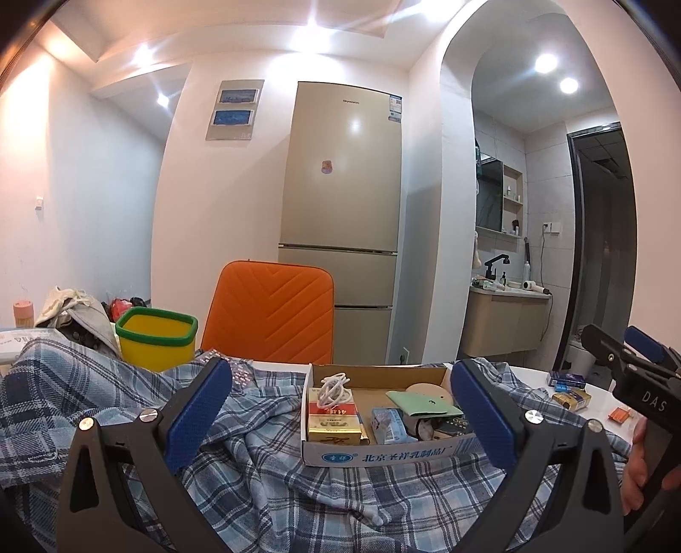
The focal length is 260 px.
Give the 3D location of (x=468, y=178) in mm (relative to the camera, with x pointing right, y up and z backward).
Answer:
(704, 571, -1217)

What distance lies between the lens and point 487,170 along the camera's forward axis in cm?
163.3

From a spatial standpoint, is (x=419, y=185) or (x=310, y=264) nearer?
(x=310, y=264)

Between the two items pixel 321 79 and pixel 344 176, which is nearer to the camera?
pixel 344 176

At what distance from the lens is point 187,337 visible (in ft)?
1.08

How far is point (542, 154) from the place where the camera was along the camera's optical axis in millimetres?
1528

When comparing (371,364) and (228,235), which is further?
(228,235)

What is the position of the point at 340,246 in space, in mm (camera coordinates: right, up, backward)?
(4, 154, -1083)

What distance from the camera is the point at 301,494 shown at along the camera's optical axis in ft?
0.58

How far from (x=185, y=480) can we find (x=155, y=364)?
0.683 feet

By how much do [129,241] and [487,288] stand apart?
11.660 ft

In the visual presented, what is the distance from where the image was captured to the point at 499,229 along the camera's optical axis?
1695 millimetres

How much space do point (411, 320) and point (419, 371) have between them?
3.633ft

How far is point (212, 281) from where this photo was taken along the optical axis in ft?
4.88

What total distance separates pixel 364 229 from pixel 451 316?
673 millimetres

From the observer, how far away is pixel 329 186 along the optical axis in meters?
1.04

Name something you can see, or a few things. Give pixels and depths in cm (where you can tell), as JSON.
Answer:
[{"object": "chair", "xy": [273, 313], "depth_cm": 67.8}, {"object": "cardboard box", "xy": [379, 457], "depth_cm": 22.5}, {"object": "white table", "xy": [596, 396]}, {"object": "fridge", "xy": [341, 221], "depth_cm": 106.9}, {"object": "blue-and-white plaid shirt", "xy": [264, 477], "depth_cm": 18.8}, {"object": "yellow bin", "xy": [155, 340], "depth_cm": 29.8}]

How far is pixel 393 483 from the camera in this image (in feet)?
0.68
